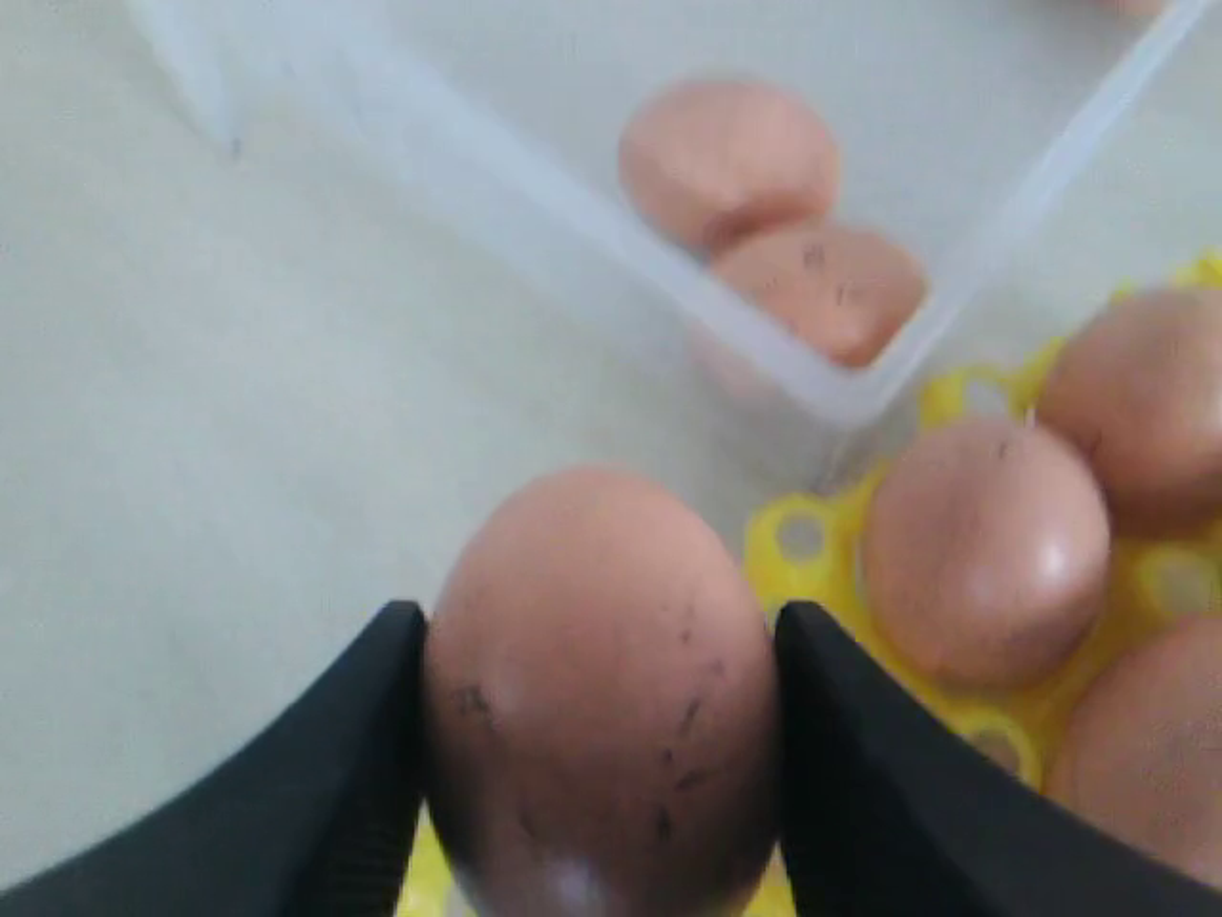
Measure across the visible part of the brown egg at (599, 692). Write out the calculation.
Real span ≈ 3.8 cm
Edges: (424, 692), (776, 692)
Span in pixels = 776 - 424 = 352 px
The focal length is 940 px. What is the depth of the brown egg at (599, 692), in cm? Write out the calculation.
Distance from the camera = focal length * real span / span in pixels = 940 * 3.8 / 352 = 10.1 cm
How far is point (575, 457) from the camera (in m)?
0.25
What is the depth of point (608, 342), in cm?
26.5
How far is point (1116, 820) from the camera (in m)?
0.14
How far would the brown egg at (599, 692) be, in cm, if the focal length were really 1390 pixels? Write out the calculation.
Distance from the camera = focal length * real span / span in pixels = 1390 * 3.8 / 352 = 15.0 cm
